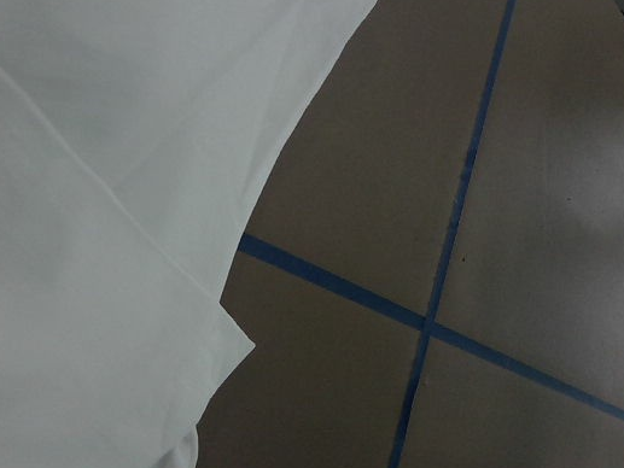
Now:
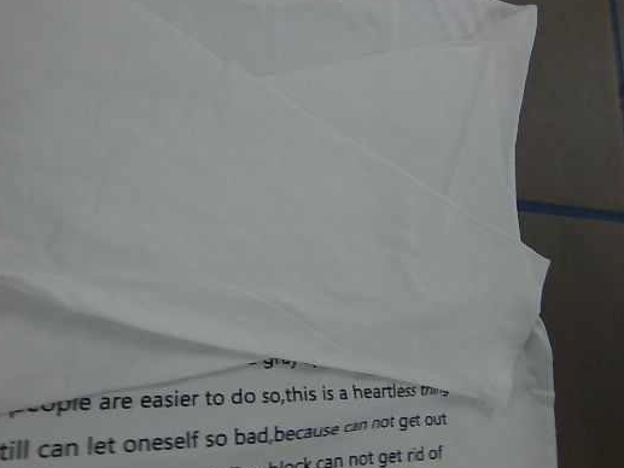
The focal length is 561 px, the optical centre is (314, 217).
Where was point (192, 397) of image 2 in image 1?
out of view
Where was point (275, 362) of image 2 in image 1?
out of view
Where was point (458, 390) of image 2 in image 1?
out of view
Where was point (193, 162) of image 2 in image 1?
out of view
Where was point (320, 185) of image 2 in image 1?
out of view
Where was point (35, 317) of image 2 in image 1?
out of view
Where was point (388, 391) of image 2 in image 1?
out of view
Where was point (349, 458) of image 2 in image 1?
out of view
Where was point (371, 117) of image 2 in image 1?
out of view
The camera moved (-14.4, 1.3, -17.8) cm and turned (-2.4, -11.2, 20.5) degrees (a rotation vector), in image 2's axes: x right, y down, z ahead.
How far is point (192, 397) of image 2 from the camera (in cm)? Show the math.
Match in image 1: out of view, so can't triangulate
Estimated depth ≈ 32.7 cm
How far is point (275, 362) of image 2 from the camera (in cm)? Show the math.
Match in image 1: out of view, so can't triangulate
Estimated depth ≈ 35.4 cm
